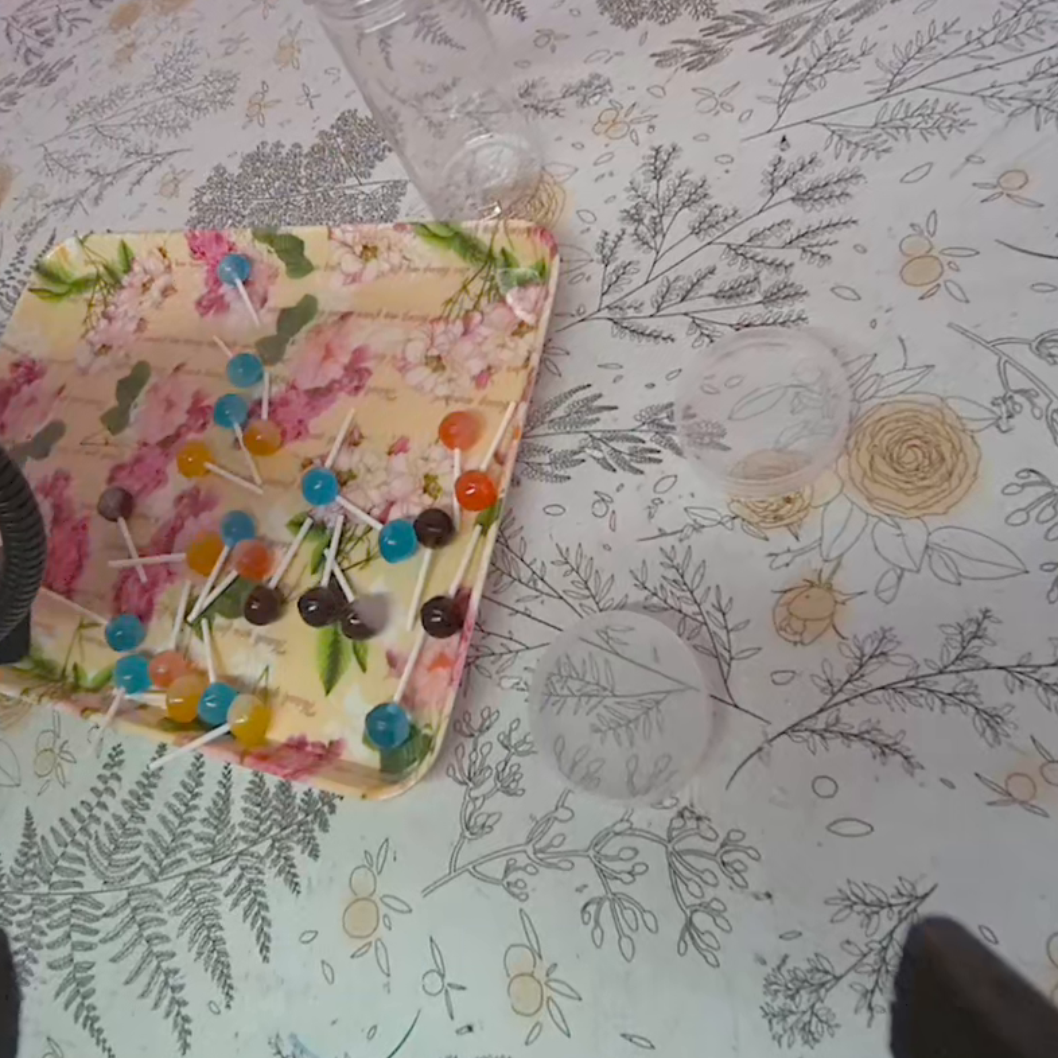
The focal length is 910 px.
gripper aperture needed for the lid at (762, 396)?

About 56 mm across.

Tell me: the lid at (762, 396) or the flowered tray, which is nearer the camera?

The lid is closest.

